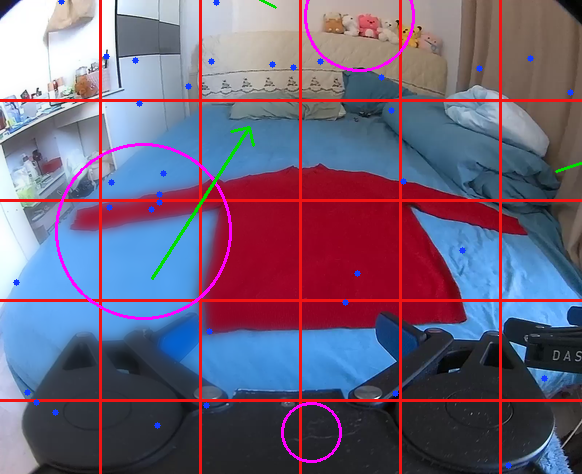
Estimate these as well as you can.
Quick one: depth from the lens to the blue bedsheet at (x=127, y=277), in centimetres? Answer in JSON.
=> {"answer_cm": 41.6}
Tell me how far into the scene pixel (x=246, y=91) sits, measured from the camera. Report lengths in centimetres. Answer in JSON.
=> {"answer_cm": 156.1}
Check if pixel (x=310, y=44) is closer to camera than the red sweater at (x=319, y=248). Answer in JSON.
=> {"answer": false}
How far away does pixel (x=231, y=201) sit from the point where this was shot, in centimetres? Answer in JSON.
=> {"answer_cm": 61.3}
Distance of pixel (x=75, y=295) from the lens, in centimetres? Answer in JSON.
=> {"answer_cm": 37.3}
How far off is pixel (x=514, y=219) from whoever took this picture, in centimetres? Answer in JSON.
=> {"answer_cm": 61.8}
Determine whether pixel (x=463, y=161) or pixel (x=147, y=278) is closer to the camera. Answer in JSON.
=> {"answer": "pixel (x=147, y=278)"}
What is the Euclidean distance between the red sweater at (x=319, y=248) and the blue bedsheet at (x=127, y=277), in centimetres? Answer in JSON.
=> {"answer_cm": 35.4}
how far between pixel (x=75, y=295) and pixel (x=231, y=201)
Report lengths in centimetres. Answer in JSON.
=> {"answer_cm": 40.3}
